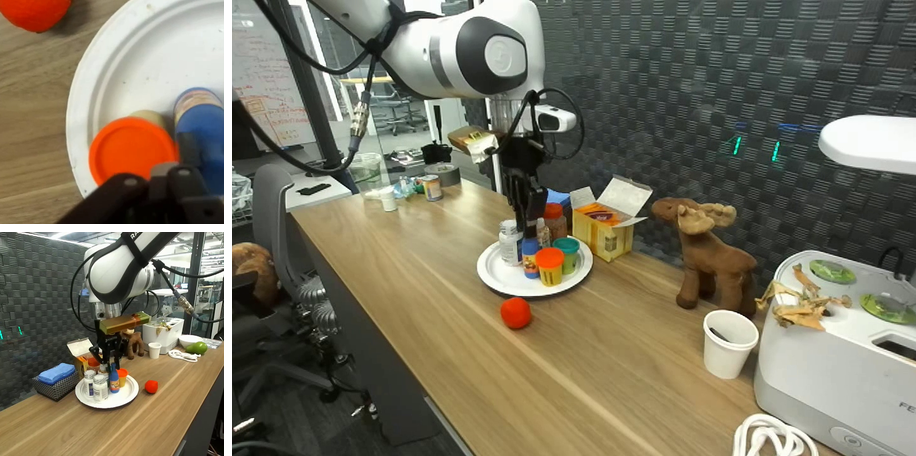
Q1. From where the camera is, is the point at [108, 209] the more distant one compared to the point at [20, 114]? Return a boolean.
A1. false

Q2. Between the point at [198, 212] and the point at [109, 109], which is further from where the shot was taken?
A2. the point at [109, 109]

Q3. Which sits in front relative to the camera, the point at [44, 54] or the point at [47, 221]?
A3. the point at [44, 54]

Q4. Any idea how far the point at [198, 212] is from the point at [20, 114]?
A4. ~200 millimeters

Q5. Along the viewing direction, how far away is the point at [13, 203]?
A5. ~297 millimeters

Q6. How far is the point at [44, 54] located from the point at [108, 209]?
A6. ~171 millimeters

